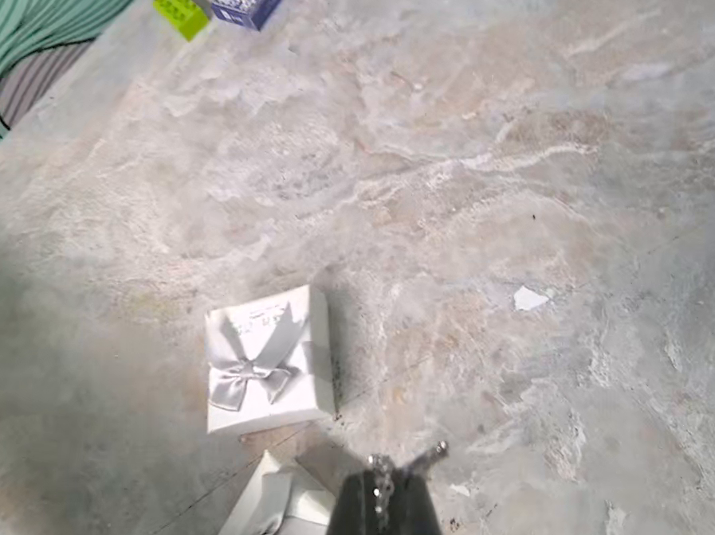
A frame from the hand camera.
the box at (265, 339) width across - 8 cm
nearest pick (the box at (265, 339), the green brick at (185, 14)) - the box
